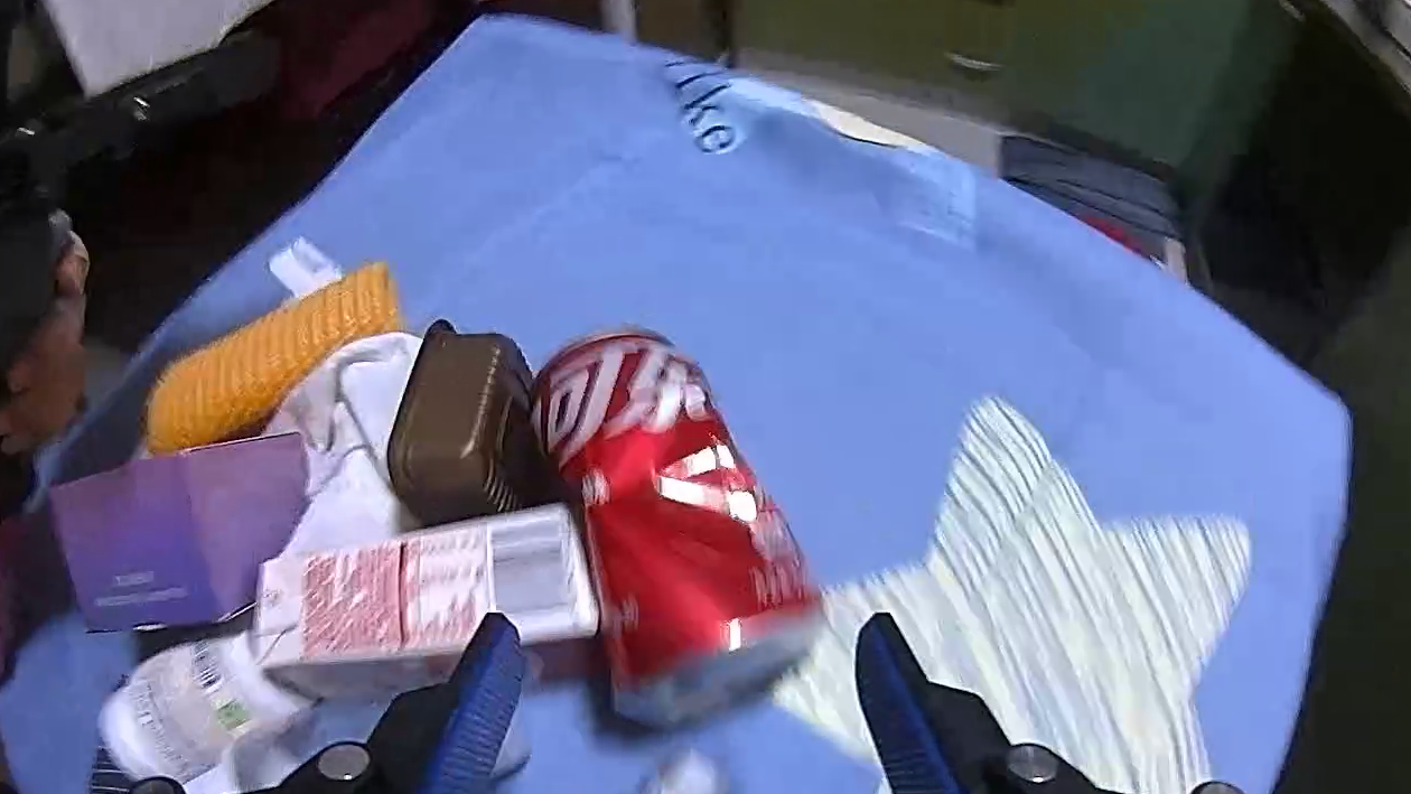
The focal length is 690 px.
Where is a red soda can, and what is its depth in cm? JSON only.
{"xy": [682, 508], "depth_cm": 17.1}
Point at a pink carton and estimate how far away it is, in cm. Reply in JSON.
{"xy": [426, 598], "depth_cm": 17.8}
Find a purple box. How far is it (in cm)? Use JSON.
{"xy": [177, 530], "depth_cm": 16.1}
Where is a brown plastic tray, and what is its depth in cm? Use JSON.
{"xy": [458, 429], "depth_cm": 19.1}
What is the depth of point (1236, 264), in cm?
104.1
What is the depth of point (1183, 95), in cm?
118.5
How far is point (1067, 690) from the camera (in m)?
0.203
